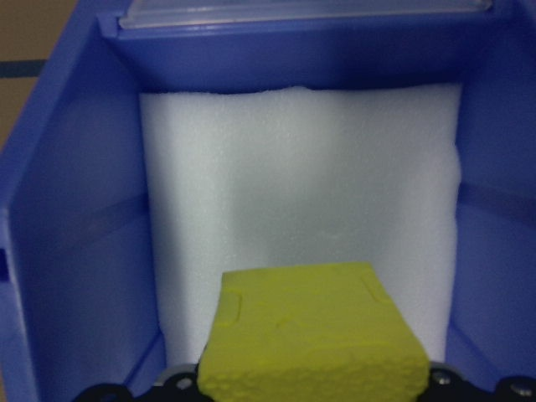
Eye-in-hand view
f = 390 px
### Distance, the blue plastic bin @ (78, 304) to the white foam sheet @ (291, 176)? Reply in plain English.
The direct distance between the blue plastic bin @ (78, 304) and the white foam sheet @ (291, 176) works out to 11.7 centimeters.

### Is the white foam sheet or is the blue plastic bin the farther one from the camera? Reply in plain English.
Of the white foam sheet and the blue plastic bin, the one sitting further away is the white foam sheet.

